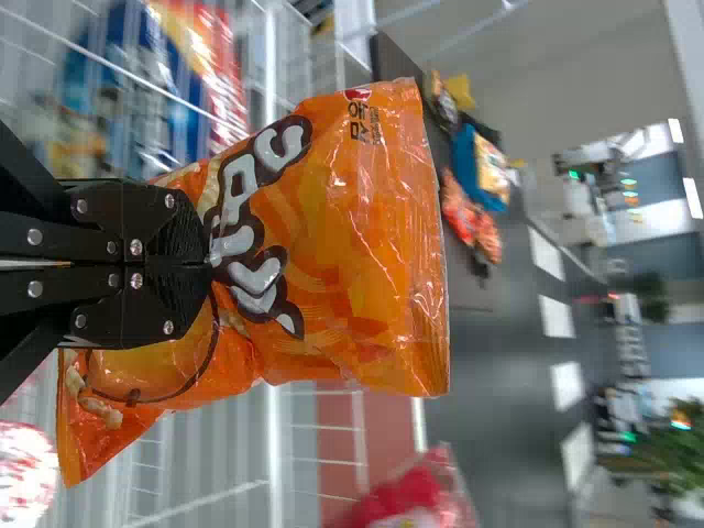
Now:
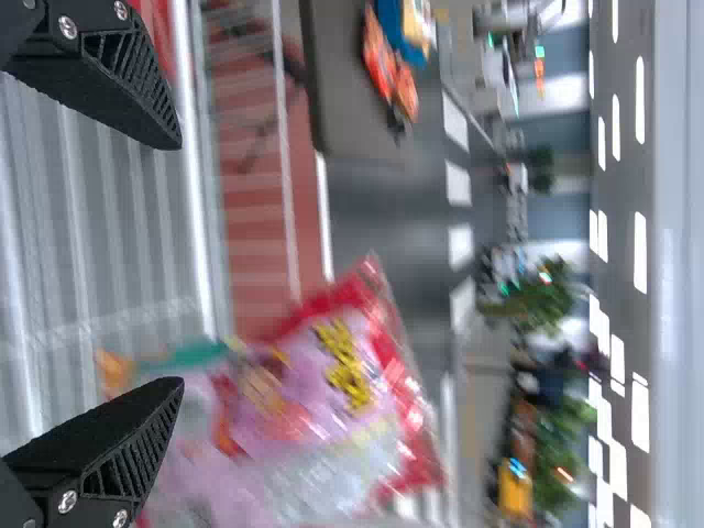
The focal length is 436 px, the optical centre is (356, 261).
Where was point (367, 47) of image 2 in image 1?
[447, 204]
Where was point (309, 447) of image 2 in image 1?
out of view
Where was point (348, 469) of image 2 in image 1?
out of view
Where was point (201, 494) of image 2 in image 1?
out of view
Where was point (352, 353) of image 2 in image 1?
out of view
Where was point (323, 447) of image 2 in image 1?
out of view
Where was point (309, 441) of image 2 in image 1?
out of view
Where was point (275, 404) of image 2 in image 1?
out of view
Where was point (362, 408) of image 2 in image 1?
out of view
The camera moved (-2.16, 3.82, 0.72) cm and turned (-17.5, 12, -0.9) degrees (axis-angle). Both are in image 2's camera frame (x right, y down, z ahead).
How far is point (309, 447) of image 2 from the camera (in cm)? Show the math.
In image 1: out of view, so can't triangulate
Depth by eye ≈ 26.9 cm
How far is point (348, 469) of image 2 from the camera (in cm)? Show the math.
In image 1: out of view, so can't triangulate
Depth by eye ≈ 28.0 cm
